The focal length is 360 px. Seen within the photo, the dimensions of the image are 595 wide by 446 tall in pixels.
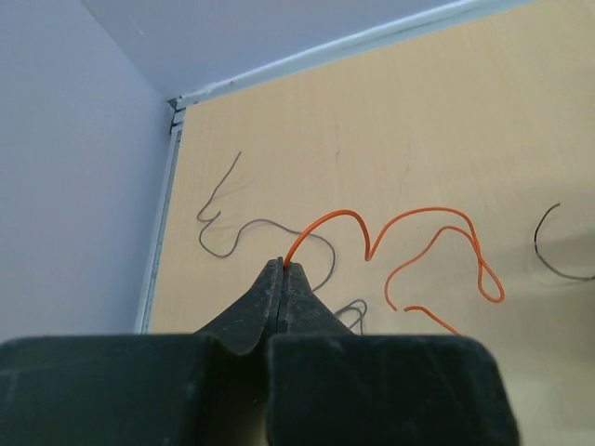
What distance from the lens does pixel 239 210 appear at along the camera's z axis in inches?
16.34

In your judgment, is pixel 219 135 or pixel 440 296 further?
pixel 219 135

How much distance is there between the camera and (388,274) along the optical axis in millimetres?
324

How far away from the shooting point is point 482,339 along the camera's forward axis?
27.7 cm

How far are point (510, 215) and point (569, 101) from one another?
0.446ft

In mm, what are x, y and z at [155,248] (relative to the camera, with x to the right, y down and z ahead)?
(-180, 25, 451)

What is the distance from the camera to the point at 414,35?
0.461 m

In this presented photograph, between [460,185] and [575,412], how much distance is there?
0.194 m

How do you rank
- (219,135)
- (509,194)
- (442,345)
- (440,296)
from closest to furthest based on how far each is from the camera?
1. (442,345)
2. (440,296)
3. (509,194)
4. (219,135)

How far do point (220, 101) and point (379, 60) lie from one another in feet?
0.737

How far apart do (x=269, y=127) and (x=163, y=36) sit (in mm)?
205

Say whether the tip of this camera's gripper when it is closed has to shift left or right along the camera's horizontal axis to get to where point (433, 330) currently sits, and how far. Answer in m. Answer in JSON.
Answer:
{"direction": "right", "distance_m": 0.113}

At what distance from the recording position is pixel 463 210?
32.8 cm

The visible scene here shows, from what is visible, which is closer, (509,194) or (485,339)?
(485,339)

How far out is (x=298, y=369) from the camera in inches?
1.25

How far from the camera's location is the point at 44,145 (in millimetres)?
369

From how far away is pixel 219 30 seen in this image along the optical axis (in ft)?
1.606

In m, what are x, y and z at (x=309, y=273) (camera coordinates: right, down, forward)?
(0.009, 0.044, 0.350)

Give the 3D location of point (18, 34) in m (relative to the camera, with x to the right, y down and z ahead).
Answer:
(-0.285, -0.195, 0.364)

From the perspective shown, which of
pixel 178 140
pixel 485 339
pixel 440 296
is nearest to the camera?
pixel 485 339

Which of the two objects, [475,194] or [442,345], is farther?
[475,194]

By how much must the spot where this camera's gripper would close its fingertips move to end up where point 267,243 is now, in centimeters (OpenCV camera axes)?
(-2.8, 0.0, 23.2)

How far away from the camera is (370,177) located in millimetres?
378

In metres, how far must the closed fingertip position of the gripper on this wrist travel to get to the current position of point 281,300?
0.050

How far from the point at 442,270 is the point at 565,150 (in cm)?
15.9

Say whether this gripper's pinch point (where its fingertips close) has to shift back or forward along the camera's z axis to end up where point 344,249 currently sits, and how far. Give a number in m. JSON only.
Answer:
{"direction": "forward", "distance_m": 0.200}

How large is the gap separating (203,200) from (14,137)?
0.190 meters
